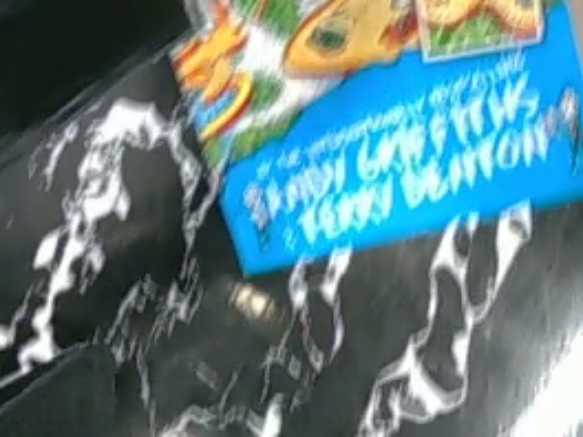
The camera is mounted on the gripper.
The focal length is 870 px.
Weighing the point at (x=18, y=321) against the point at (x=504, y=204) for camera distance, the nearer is the point at (x=504, y=204).
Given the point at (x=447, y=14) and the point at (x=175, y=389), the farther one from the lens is the point at (x=175, y=389).
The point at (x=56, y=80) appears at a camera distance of 17.3 centimetres.
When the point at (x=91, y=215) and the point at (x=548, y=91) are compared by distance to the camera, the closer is the point at (x=548, y=91).
